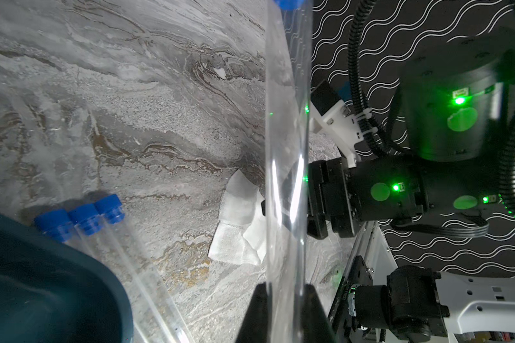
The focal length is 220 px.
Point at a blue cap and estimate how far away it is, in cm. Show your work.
Position in the image: (109, 206)
Edges: (105, 197), (117, 222)
Size in pixels = sqrt((117 - 105)**2 + (222 - 197)**2) = 28 px
Actual size ~ 2.1 cm
Distance = focal length * actual size / size in pixels = 220 * 2.1 / 28 = 16.5 cm
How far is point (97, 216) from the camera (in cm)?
16.4
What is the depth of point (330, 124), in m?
0.237
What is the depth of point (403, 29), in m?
0.471
